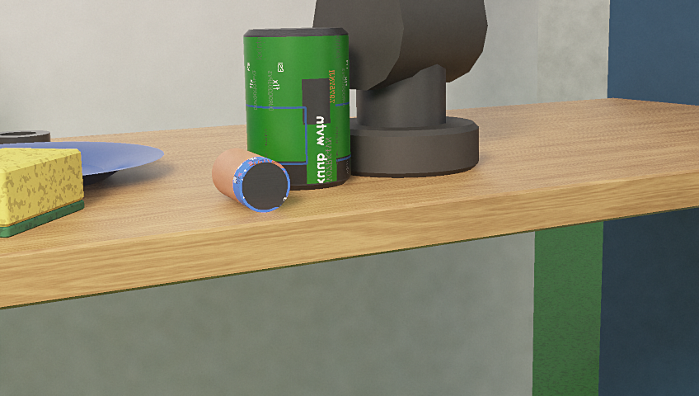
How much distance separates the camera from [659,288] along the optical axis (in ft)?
4.346

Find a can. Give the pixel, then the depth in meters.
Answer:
(299, 102), 0.670 meters

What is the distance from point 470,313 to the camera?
154.3cm

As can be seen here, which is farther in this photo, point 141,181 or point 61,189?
point 141,181

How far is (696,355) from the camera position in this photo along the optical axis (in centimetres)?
127.7

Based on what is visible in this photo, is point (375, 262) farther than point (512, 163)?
Yes

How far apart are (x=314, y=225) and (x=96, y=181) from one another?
0.212 m

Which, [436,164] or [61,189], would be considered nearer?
[61,189]

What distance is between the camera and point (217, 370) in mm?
1352

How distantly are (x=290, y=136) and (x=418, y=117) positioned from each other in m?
0.117

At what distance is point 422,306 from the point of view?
1.498 meters

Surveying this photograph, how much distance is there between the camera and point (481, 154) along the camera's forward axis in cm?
84.2

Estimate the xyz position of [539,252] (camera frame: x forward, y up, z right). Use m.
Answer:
(3.101, -0.169, 0.595)

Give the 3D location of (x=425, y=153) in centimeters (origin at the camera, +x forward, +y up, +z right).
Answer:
(72.4, 3.2, 5.6)

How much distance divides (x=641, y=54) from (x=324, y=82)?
2.498ft

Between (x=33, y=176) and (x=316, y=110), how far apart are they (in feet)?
0.641

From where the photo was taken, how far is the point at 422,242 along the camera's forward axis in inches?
25.05

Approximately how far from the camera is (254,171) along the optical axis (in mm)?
602
